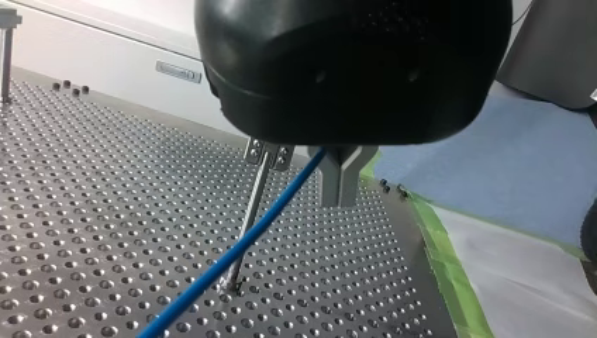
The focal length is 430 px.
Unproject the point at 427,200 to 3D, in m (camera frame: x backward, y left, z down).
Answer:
(-0.721, -0.209, 0.031)

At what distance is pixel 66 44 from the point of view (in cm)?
108.0

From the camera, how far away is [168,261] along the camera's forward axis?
1.117ft

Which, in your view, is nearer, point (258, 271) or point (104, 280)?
point (104, 280)

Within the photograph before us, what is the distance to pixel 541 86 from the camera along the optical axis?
1.15 metres

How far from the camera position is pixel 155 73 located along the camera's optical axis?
111.0 centimetres

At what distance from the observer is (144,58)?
1.10m

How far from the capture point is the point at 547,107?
110.3 cm

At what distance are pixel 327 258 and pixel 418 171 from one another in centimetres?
56.3

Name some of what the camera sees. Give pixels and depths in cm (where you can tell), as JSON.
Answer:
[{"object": "clip", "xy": [268, 152], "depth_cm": 29.5}, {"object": "thin post", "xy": [248, 226]}]

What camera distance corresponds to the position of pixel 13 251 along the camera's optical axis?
0.30 meters

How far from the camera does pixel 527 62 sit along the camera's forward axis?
119.1 centimetres

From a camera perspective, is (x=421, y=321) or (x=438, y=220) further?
(x=438, y=220)

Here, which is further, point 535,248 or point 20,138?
point 535,248

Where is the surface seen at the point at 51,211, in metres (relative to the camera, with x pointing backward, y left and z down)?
(-0.352, 0.206, 0.024)

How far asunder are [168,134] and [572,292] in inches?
24.06

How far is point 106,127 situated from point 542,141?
0.93m

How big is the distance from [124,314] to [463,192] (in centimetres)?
76.2
